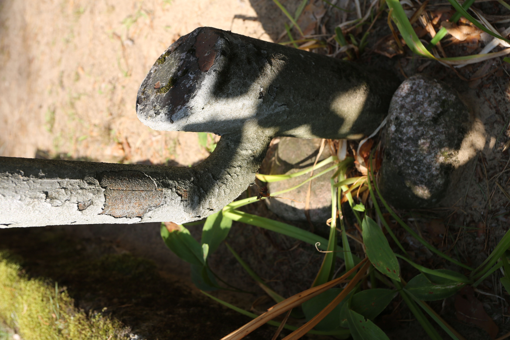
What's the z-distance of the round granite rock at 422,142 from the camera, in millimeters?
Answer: That's 315 mm.
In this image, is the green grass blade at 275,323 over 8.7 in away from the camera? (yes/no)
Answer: Yes
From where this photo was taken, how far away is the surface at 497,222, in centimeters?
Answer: Around 31.2 cm.
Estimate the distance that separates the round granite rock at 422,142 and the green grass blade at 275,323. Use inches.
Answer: It's about 8.7 in.
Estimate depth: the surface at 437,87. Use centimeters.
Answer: 31.4 cm or so.
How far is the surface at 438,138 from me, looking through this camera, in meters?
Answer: Close to 0.311 m.
